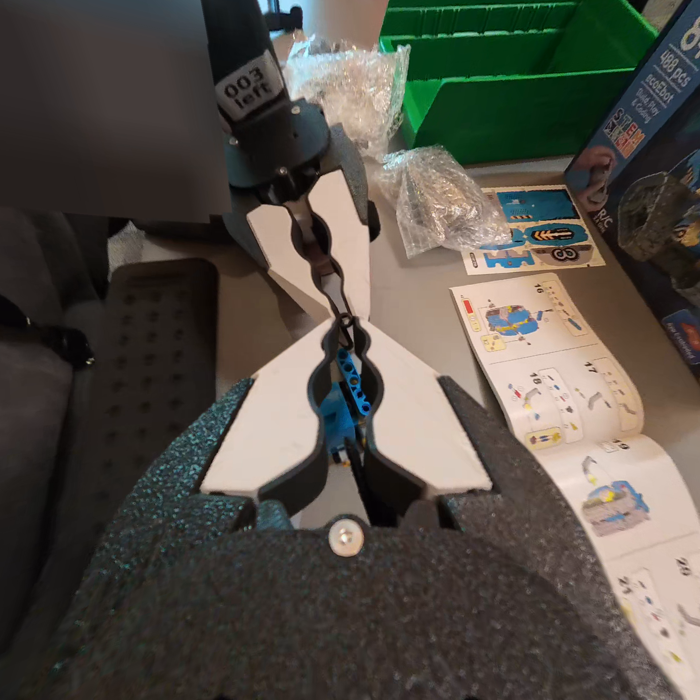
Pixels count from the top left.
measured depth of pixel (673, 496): 0.243 m
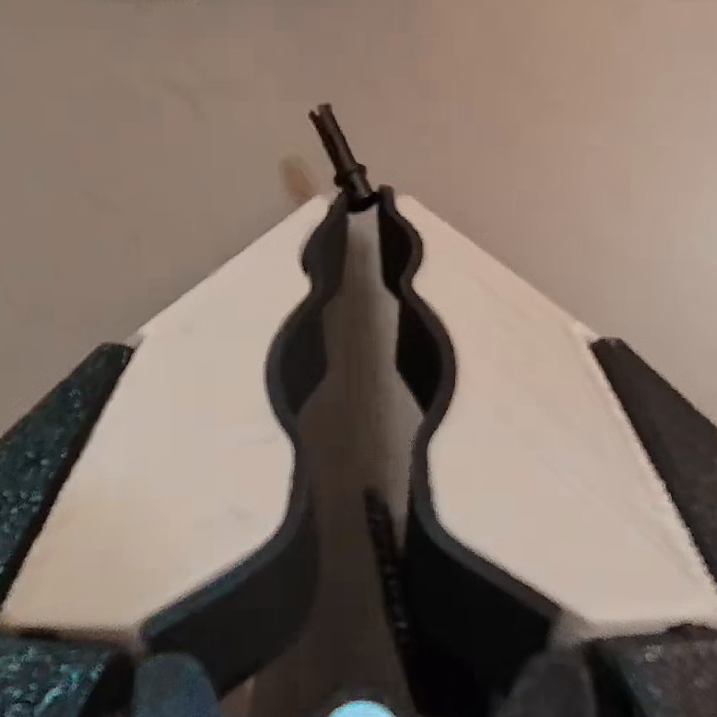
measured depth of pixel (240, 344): 0.095 m
